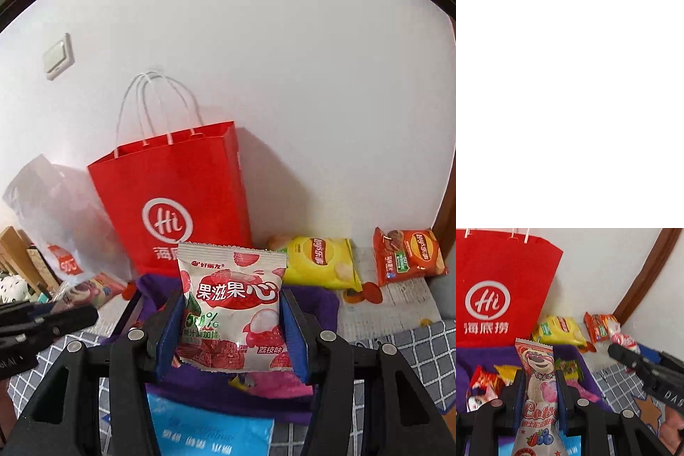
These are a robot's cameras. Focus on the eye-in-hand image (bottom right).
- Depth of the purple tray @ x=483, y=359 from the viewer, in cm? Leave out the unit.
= 29.5
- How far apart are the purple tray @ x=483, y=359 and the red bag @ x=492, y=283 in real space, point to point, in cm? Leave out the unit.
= 17.6
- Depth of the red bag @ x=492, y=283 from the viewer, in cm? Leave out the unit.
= 21.0
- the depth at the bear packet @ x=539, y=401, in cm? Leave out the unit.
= 8.7
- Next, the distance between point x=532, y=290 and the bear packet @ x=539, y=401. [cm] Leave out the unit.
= 22.2
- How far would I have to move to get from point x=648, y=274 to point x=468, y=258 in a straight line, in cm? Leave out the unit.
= 62.3
